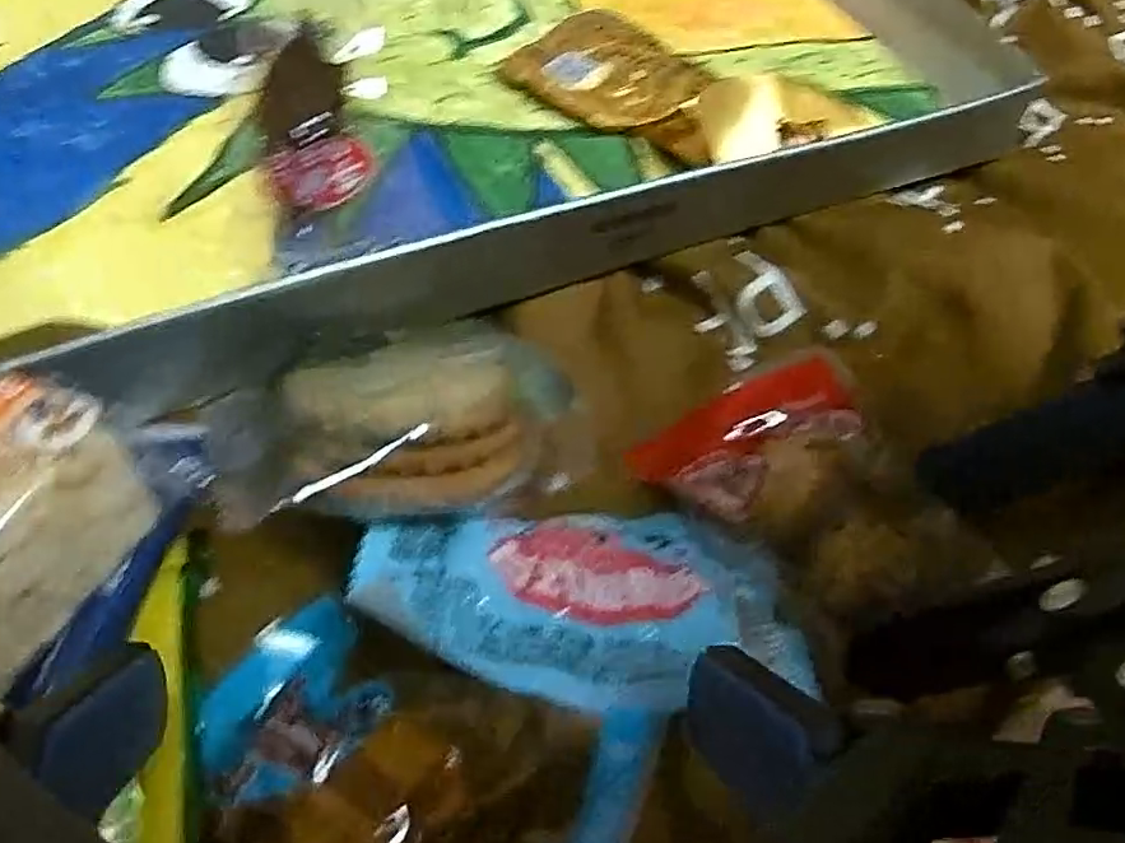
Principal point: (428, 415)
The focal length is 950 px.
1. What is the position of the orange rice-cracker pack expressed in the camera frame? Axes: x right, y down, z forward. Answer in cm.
(-6.6, 1.2, 14.3)
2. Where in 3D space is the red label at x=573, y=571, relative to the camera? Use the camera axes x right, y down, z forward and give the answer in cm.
(2.8, 2.8, 18.3)
